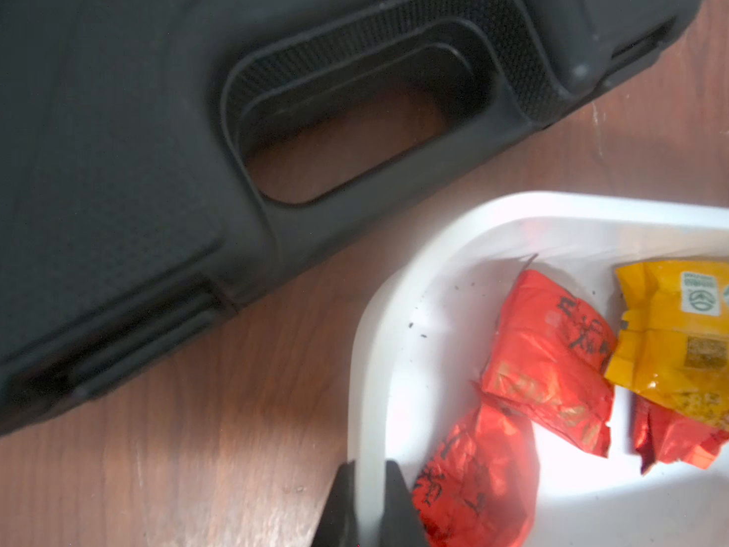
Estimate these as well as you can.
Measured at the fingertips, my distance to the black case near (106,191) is 8.9 centimeters.
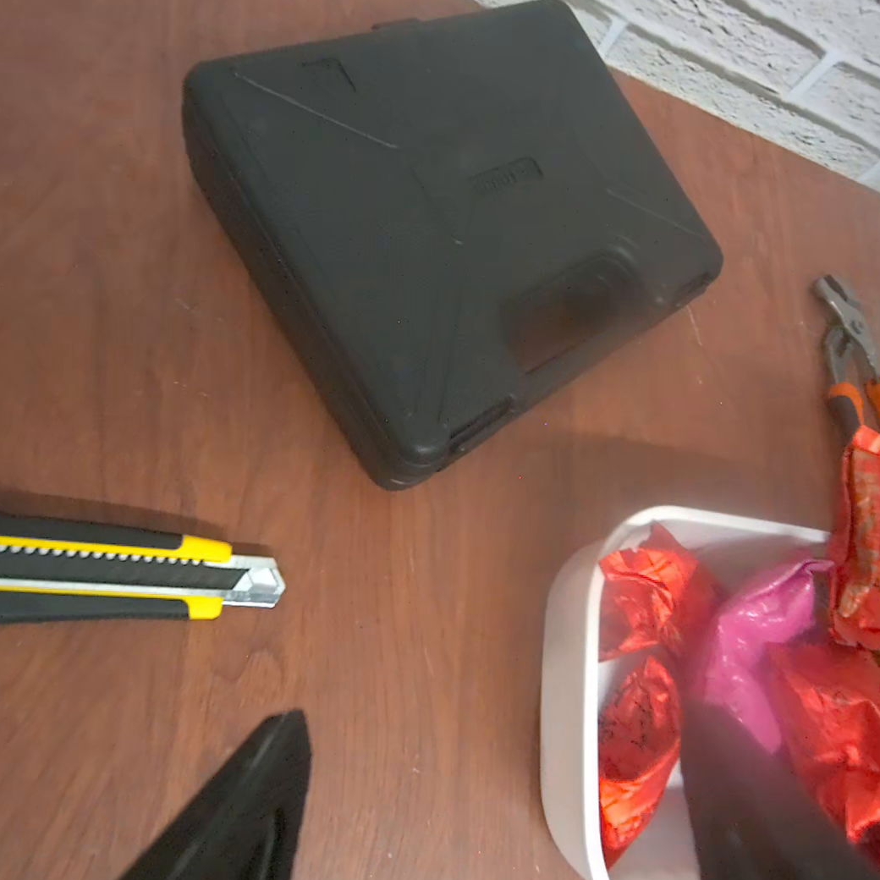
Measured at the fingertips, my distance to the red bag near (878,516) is 26.3 centimeters.
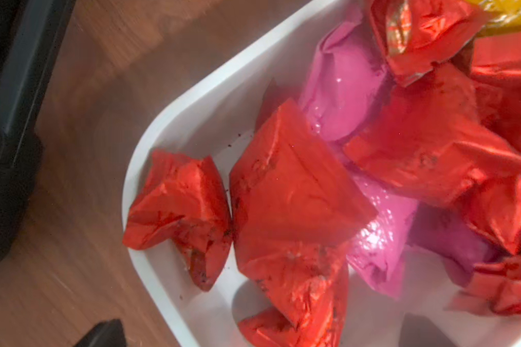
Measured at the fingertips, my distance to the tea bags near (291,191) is 5.0 centimeters.
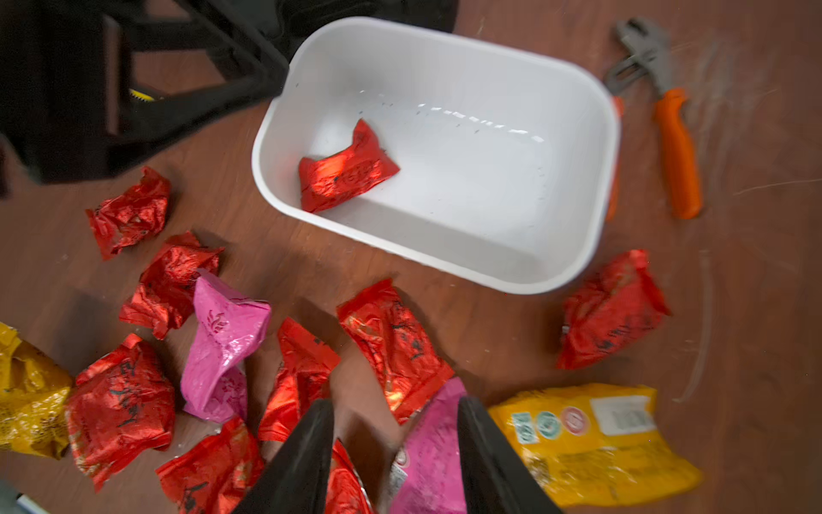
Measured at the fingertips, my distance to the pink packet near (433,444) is 12.2 centimeters.
